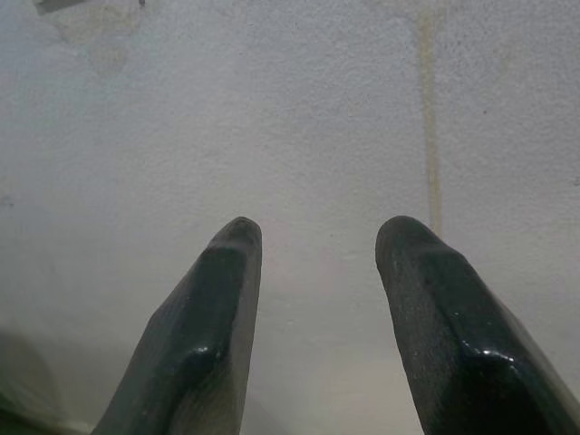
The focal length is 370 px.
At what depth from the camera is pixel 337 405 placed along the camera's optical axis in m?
0.427

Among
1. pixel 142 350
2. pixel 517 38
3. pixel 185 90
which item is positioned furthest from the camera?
pixel 185 90

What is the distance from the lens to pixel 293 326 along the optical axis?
1.227ft

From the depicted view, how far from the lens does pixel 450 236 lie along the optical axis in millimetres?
261

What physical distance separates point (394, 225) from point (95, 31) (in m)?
0.273

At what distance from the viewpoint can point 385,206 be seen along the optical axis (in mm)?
264

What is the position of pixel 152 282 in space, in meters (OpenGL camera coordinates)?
(-0.159, -0.078, -0.417)

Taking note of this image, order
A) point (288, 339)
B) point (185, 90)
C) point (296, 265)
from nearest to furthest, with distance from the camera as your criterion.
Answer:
point (185, 90) → point (296, 265) → point (288, 339)

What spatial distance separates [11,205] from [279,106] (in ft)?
1.252

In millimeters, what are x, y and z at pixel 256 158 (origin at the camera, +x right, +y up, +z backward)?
(-27, 43, -278)

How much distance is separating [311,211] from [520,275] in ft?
0.521

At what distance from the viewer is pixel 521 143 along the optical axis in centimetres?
21.4

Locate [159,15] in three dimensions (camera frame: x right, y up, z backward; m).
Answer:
(-0.088, 0.132, -0.241)

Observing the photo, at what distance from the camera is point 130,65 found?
0.881ft

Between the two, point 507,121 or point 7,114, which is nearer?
point 507,121

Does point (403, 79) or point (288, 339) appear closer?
point (403, 79)

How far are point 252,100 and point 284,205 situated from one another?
0.281 feet

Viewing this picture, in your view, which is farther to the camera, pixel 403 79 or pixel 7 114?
pixel 7 114

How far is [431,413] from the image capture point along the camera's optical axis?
0.219 ft

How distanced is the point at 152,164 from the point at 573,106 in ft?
0.981

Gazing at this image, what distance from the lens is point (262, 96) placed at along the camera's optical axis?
24.9 cm

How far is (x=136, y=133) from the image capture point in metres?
0.303

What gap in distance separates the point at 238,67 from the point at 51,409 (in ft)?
3.323
